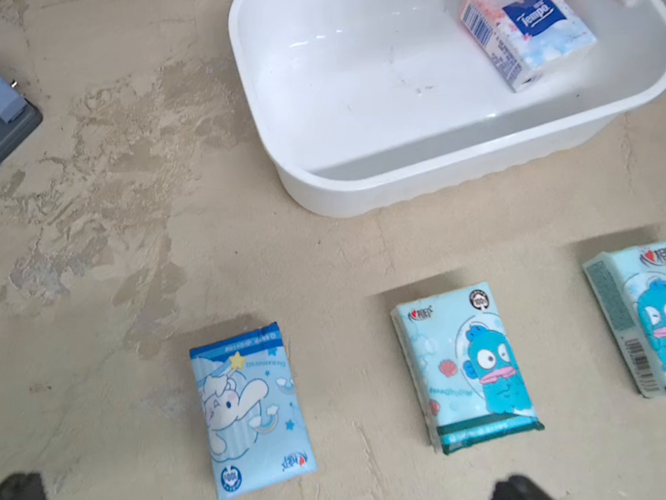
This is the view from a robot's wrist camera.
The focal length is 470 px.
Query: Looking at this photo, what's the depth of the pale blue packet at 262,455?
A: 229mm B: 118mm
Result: A
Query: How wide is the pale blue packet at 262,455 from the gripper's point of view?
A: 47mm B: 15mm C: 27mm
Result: A
